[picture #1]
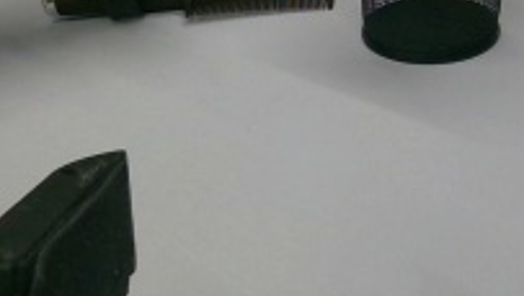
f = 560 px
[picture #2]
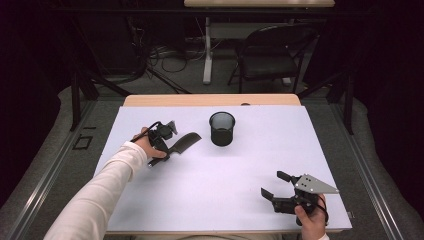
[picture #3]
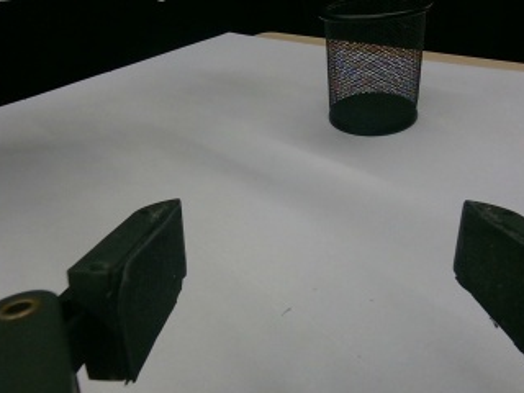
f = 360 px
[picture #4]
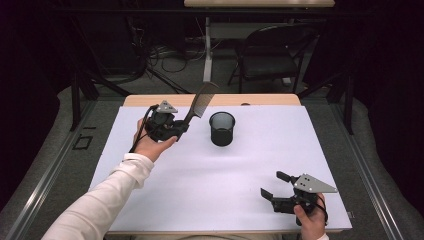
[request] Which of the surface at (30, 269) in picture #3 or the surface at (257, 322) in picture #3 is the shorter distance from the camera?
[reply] The surface at (257, 322) in picture #3 is closer.
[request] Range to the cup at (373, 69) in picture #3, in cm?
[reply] The cup at (373, 69) in picture #3 sits about 27.2 centimeters away.
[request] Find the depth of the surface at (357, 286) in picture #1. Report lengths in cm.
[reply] It's about 19.7 centimeters away.
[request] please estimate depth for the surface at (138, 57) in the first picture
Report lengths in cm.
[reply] 37.0 centimeters.
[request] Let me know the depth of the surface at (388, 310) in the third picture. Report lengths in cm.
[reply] It's 17.2 centimeters away.
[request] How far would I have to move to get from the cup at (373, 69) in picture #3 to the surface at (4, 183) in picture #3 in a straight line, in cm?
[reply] Roughly 33.9 centimeters.
